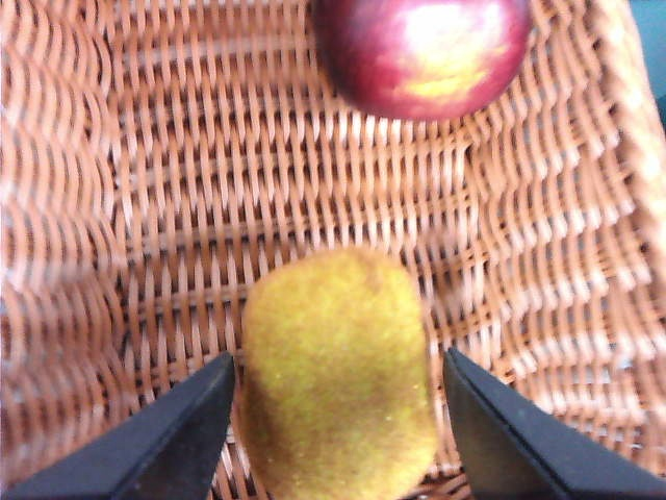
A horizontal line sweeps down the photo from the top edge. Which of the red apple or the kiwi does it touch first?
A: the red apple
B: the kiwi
A: the red apple
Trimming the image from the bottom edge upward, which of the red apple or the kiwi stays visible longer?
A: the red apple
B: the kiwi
A: the red apple
